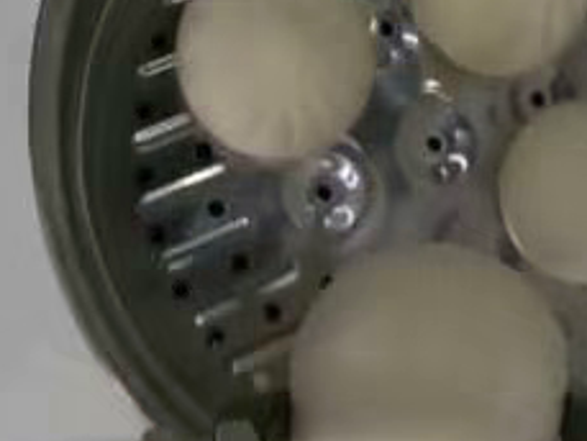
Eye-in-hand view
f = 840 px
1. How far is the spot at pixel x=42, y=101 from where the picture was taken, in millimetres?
It's about 281 mm away.
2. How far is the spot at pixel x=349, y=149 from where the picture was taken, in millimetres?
Close to 347 mm.
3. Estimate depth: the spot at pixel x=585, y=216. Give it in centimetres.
It's roughly 31.4 cm from the lens.
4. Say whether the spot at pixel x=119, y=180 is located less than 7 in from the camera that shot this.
Nope.
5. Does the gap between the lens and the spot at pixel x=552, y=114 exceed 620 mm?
Nope.
